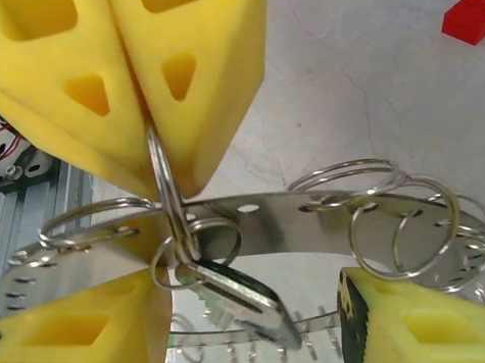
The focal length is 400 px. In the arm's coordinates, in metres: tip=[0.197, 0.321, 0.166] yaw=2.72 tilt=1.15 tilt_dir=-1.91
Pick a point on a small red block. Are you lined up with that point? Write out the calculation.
Small red block: pixel (482, 9)
Where the gripper would land if it went straight down: (253, 289)
Offset right in the image ≈ 0.169 m
Offset up in the image ≈ 0.254 m
Image right, in the arm's axes = (cos(yaw), sin(yaw)) = (cos(2.72), sin(2.72)) = (-0.912, 0.409)
Image up, in the arm's axes = (-sin(yaw), cos(yaw)) = (-0.409, -0.912)
Move = offset right * image right + offset up * image up = 0.169 * (-0.912, 0.409) + 0.254 * (-0.409, -0.912) = (-0.258, -0.163) m
Goal = tip + move = (0.197, 0.321) + (-0.258, -0.163) = (-0.061, 0.158) m
Length of the move = sqrt((-0.258)^2 + (-0.163)^2) = 0.305 m
Lined up (within 0.02 m)? 0.305 >= 0.02, so no
